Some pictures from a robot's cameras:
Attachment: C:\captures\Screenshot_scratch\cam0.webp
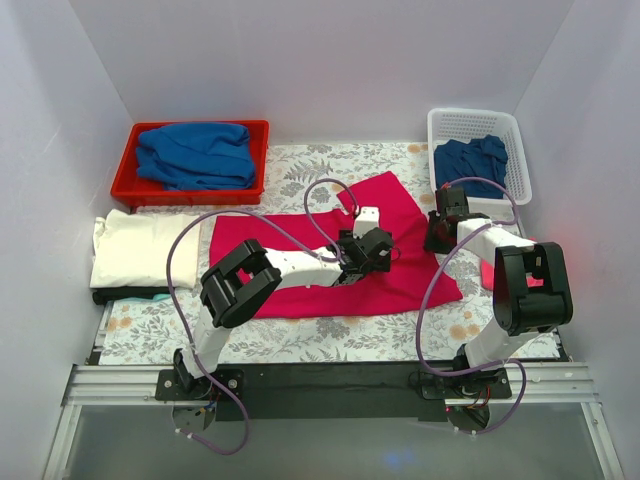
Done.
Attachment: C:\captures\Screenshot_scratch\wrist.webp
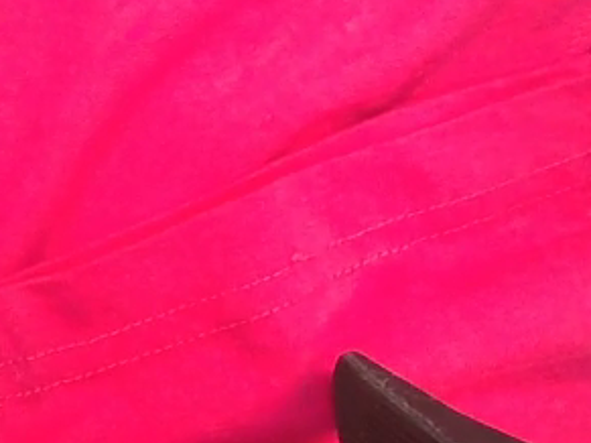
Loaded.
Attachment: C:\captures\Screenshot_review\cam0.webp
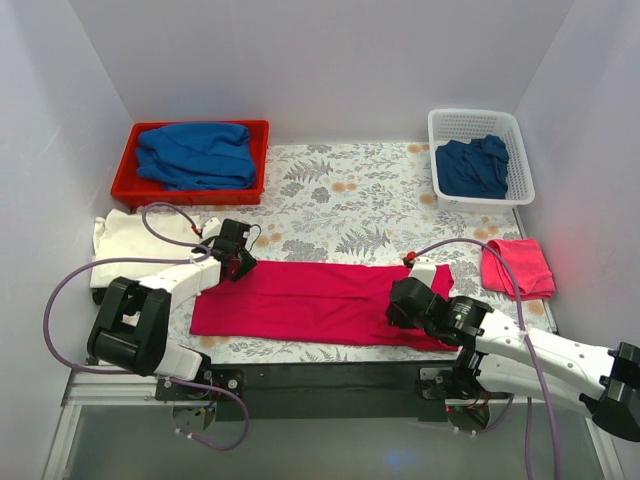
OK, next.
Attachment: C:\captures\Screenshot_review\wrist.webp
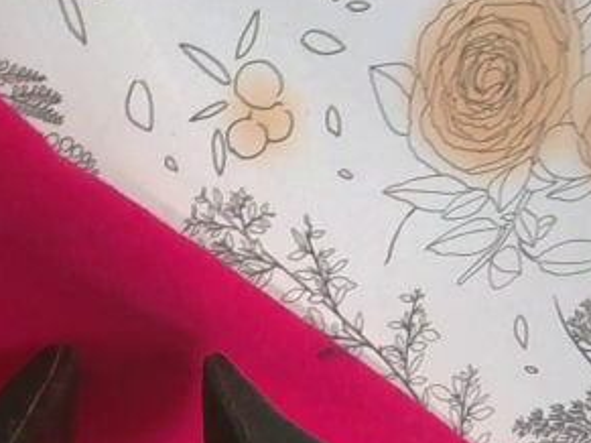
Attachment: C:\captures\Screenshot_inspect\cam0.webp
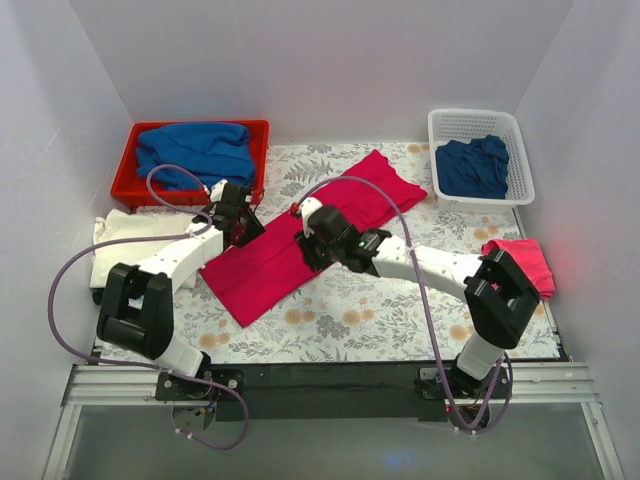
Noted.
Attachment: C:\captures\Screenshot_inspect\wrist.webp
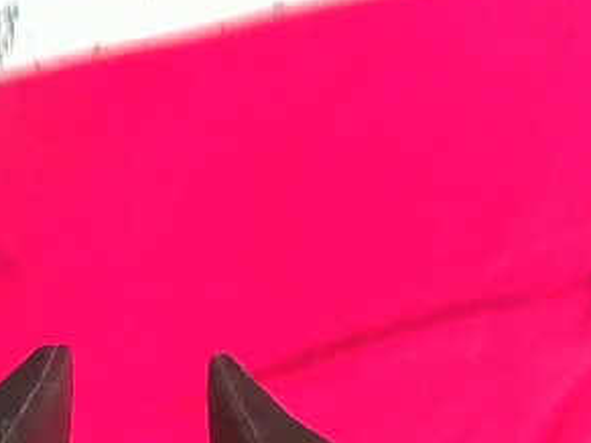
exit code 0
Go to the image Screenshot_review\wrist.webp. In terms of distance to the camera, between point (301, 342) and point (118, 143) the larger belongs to point (301, 342).
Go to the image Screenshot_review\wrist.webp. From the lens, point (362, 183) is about 16.5 cm away.
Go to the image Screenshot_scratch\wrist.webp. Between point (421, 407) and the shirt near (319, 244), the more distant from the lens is the shirt near (319, 244).
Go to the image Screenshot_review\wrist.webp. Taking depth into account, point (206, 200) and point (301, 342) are 3.7 cm apart.
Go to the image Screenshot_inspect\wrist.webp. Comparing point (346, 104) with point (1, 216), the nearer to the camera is point (1, 216).
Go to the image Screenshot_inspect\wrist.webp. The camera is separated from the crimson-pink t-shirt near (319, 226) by 23.9 cm.
